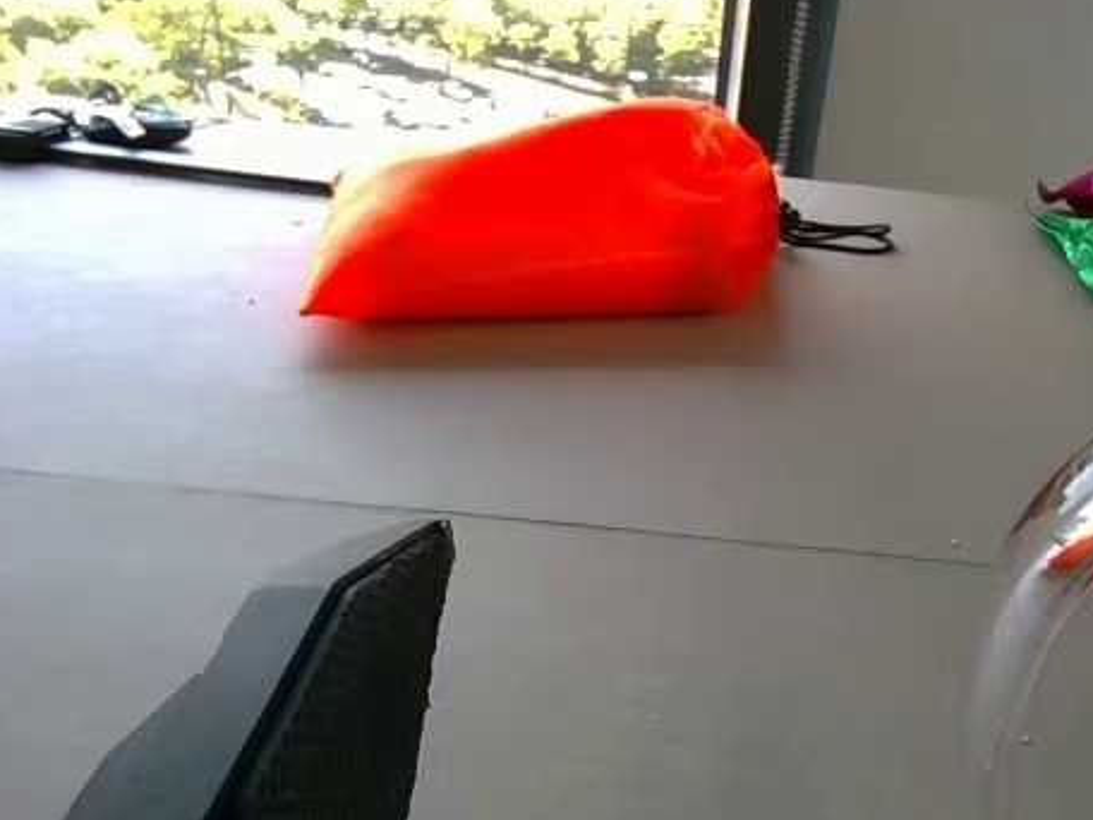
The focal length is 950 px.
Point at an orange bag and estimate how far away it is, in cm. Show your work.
Position in the image: (638, 207)
Endpoints: (329, 216), (777, 204)
Apparent size = √((777 - 329)² + (216 - 204)²) = 448 px
Real size ≈ 15.1 cm
Depth = focal length × real size / apparent size = 950 × 15.1 / 448 = 32.0 cm
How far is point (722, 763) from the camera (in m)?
0.15
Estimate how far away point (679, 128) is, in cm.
33.0
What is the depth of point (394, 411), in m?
0.25
